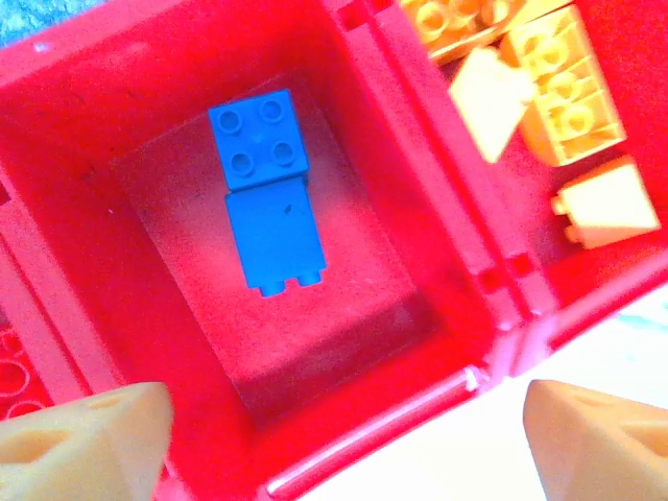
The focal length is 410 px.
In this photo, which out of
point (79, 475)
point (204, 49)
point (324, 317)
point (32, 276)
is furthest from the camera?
point (324, 317)

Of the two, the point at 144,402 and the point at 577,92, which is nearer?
the point at 144,402

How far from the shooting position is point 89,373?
4.46 inches

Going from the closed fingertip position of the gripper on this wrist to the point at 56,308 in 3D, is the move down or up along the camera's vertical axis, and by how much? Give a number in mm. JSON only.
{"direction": "up", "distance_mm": 19}

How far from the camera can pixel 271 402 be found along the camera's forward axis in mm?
194

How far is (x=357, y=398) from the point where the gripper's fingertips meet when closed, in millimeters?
88

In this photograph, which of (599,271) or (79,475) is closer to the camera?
(79,475)

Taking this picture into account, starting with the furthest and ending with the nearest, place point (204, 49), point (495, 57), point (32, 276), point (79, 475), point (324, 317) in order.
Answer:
point (324, 317)
point (495, 57)
point (204, 49)
point (32, 276)
point (79, 475)

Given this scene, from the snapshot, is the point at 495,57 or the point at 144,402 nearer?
the point at 144,402

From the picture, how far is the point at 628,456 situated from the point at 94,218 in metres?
0.162

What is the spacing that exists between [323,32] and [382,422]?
0.141m

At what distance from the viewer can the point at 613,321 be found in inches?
8.31

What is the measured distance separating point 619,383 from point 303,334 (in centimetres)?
16.7

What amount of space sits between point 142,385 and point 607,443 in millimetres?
87

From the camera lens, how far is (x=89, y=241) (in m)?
0.134

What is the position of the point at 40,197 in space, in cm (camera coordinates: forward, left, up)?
(12.0, 8.8, 1.6)

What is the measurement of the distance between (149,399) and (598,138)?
20.4 centimetres

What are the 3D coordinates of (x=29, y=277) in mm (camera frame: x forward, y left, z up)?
(112, 85, -7)

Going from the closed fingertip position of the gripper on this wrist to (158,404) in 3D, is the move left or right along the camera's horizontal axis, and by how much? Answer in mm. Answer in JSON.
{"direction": "left", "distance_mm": 41}

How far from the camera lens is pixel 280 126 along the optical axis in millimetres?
154

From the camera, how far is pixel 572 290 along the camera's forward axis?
17.1cm

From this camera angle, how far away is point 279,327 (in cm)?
19.3

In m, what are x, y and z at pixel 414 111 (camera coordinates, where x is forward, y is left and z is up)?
(0.122, -0.023, 0.042)

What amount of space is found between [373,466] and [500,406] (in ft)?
0.233

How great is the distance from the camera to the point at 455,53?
183 mm

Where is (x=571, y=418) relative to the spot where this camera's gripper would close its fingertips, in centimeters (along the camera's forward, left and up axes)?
(-1.9, -4.1, 0.4)

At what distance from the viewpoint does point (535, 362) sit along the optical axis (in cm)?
16.0
